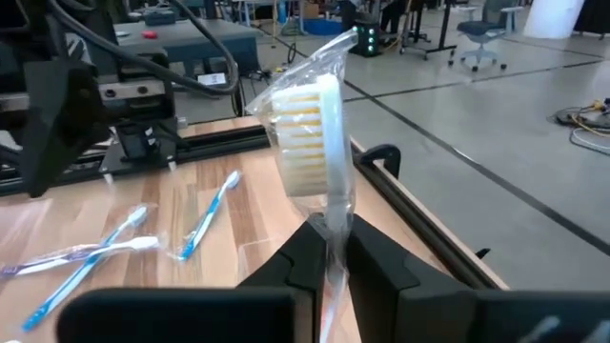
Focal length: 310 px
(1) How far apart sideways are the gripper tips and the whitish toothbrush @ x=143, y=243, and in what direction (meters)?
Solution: Left: 0.210 meters
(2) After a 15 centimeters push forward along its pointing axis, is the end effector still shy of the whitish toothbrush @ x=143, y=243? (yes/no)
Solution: Yes
